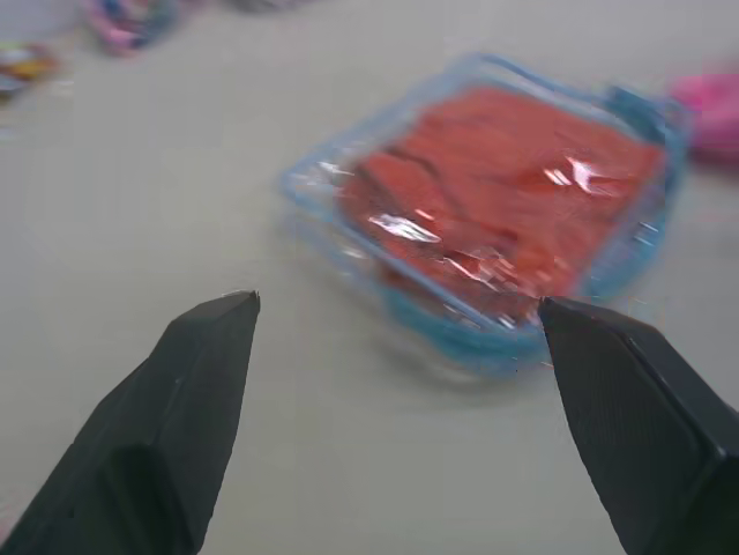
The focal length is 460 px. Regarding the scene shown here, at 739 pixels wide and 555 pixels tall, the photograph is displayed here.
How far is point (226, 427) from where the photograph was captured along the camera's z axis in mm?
78

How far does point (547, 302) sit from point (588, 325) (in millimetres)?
19

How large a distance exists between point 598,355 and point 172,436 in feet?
0.221

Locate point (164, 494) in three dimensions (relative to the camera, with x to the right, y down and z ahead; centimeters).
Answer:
(-2.7, 2.8, 5.9)

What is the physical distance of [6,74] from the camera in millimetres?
460

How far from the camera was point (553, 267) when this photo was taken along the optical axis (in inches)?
8.38

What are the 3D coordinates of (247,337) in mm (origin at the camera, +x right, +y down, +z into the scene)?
(-25, 12, 94)

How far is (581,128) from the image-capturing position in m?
0.267

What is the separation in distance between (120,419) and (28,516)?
0.54 inches

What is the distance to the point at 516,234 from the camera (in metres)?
0.223

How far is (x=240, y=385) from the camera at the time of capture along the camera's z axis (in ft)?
0.295

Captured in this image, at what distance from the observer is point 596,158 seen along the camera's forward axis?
25.1 centimetres

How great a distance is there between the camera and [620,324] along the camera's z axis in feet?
0.252

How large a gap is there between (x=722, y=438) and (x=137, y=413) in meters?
0.075

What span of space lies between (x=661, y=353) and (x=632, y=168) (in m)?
0.220

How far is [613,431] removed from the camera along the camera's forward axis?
0.236 feet

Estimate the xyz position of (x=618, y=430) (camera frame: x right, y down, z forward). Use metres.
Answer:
(0.039, 0.024, 0.071)
